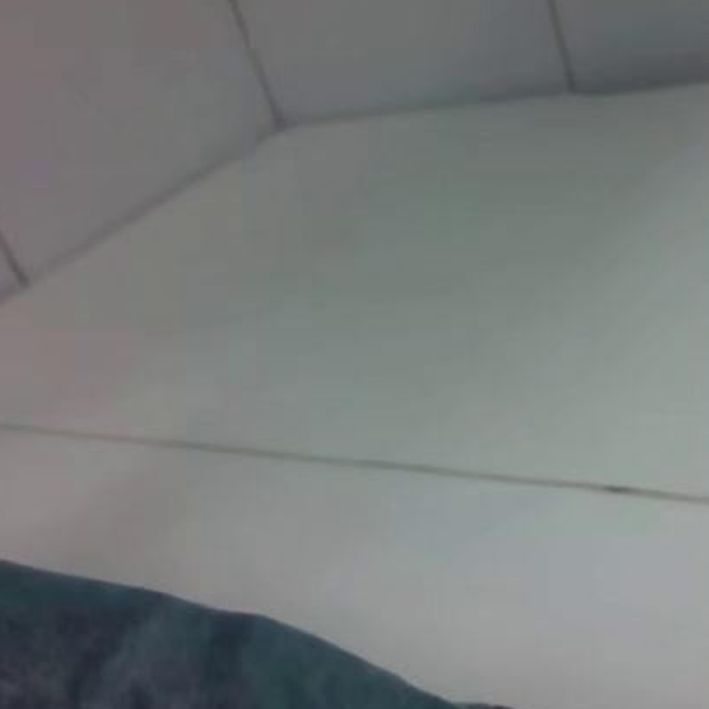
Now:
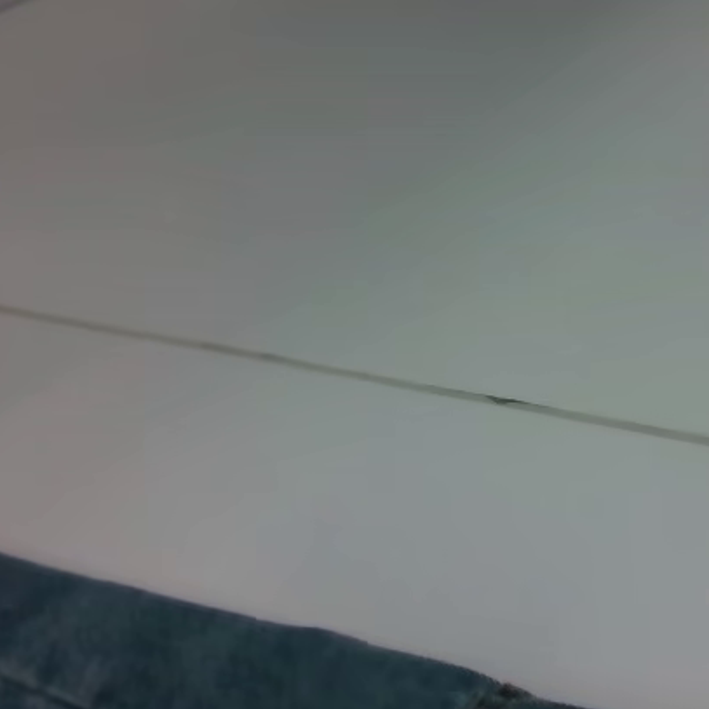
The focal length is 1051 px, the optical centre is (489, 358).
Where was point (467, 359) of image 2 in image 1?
[584, 457]
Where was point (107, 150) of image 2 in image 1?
[270, 303]
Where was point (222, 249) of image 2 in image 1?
[371, 380]
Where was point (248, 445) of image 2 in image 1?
[405, 545]
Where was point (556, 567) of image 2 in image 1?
[668, 630]
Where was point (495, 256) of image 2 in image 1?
[604, 364]
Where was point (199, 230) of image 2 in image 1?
[352, 365]
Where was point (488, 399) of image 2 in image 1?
[604, 491]
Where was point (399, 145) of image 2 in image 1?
[516, 272]
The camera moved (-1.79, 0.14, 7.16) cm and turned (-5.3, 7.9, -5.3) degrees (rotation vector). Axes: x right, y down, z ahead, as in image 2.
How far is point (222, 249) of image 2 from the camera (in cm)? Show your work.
Same point in image 1: (371, 380)
Lens distortion: small
Corrected for the turn = (371, 380) rotated by (5.3, -7.9, 5.3) degrees = (224, 264)
Disparity in y = 264 - 249 = 15 px
Pixels from centre = 264 - 358 = -94 px
Depth = (focal length * move down - pixels from centre * move ahead) / disparity = (1051 * 0.14 - (-94) * 7.16) / 15 = (147.14 - (-673.04)) / 15 = 820.18 / 15 = 54.7 cm
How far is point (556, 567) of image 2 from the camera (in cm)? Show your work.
Same point in image 1: (668, 630)
Lens distortion: small
Corrected for the turn = (668, 630) rotated by (5.3, -7.9, 5.3) degrees = (499, 534)
Disparity in x = 499 - 556 = -57 px
Pixels from centre = 499 - 489 = 10 px
Depth = (focal length * move right - pixels from centre * move ahead) / disparity = (1051 * (-1.79) - 10 * 7.16) / (-57) = (-1881.29 - 71.6) / (-57) = -1952.89 / (-57) = 34.3 cm
